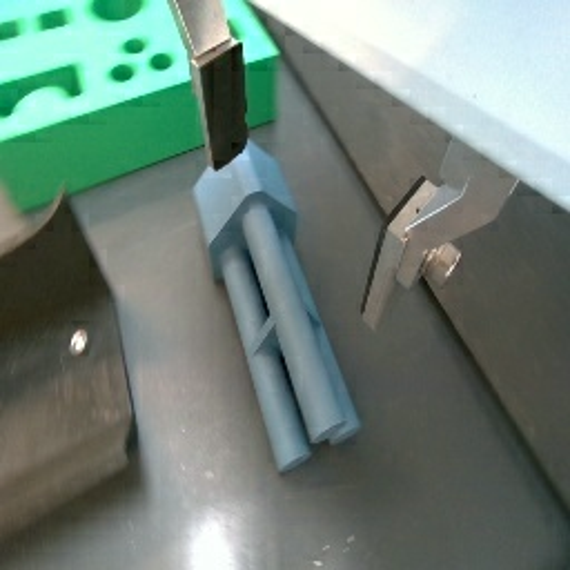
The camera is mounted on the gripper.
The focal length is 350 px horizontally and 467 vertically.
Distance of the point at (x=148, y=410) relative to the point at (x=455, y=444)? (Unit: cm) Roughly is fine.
18 centimetres

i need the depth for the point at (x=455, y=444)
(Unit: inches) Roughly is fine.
8 inches

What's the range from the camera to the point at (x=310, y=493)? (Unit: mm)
191 millimetres

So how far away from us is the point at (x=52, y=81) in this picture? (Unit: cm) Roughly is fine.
28 centimetres

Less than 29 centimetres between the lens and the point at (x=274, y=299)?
Yes

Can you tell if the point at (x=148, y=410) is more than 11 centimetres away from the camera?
Yes

